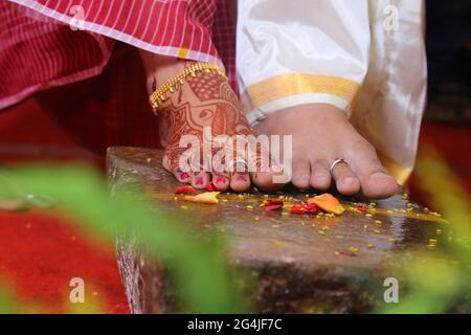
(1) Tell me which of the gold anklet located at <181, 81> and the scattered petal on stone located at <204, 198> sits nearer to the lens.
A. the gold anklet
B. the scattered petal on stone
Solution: B
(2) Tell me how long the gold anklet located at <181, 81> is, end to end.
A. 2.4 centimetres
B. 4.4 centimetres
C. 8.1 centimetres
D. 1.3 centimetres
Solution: C
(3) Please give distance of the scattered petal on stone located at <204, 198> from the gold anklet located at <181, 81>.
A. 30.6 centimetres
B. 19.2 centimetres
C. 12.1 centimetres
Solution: B
